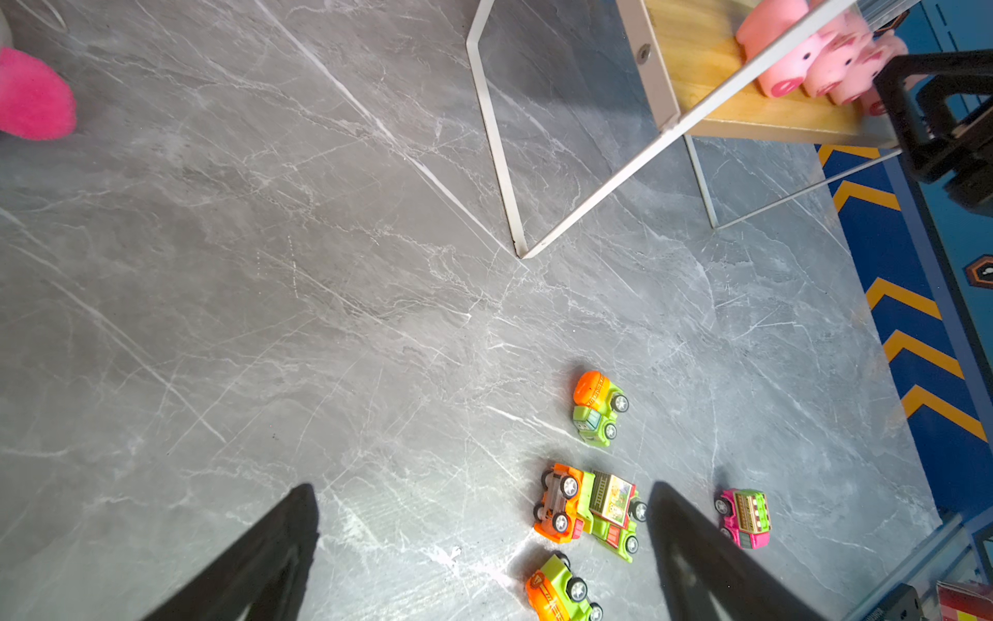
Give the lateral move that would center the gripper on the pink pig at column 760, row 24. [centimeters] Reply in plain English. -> Just about 14.9cm to the right.
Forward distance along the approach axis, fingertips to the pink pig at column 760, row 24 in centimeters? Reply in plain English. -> Estimated 16.9cm.
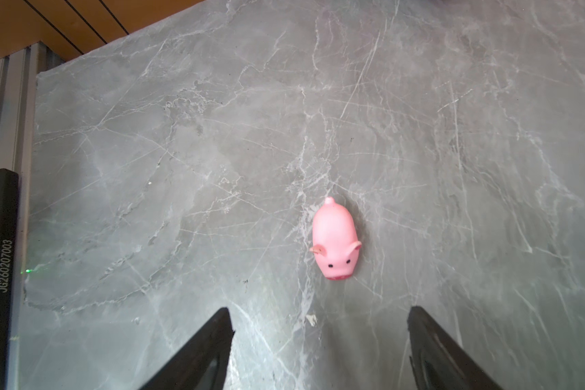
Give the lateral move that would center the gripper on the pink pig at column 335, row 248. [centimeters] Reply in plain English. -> Just about 0.8cm to the right.
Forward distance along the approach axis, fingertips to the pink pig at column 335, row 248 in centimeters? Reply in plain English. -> Estimated 5.1cm.
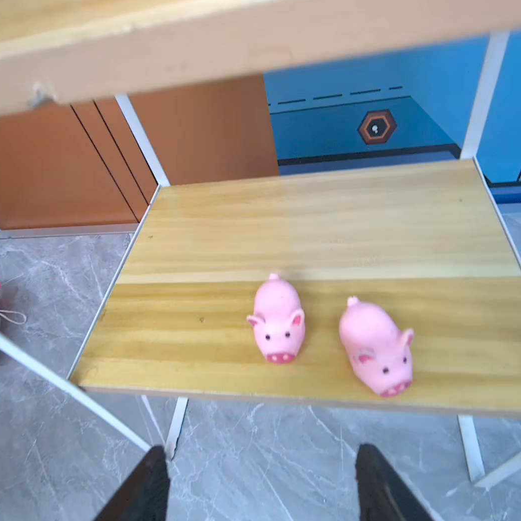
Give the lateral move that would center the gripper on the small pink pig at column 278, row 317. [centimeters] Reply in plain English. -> Just about 0.7cm to the right.
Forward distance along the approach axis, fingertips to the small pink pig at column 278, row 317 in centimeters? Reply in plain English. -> Estimated 9.8cm.
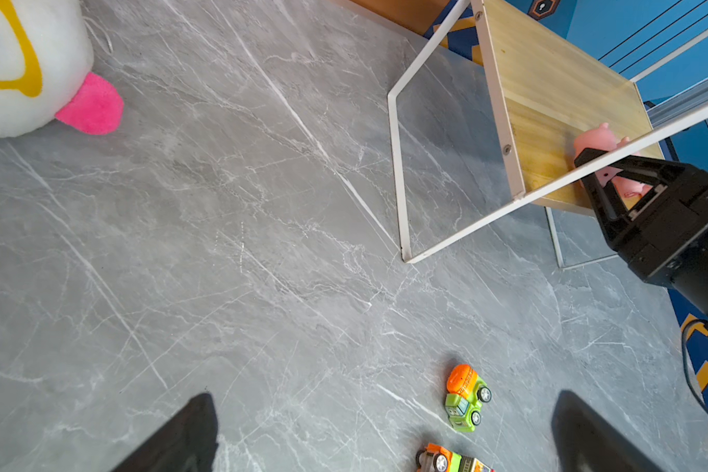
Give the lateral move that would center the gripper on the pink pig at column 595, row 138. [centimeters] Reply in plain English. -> Just about 17.2cm to the right.
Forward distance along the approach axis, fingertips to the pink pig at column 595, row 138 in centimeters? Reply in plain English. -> Estimated 22.3cm.
